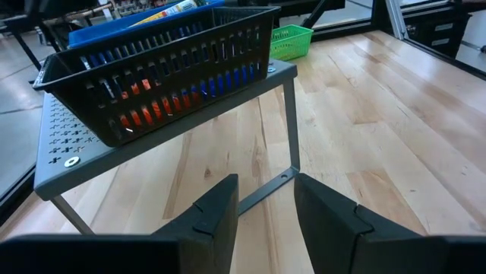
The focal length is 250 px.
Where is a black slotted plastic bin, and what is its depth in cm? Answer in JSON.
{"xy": [130, 81], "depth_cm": 14.4}
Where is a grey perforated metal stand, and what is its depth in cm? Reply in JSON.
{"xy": [74, 157], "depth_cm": 16.2}
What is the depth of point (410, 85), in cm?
41.4
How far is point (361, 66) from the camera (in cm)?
50.6
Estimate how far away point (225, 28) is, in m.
0.161
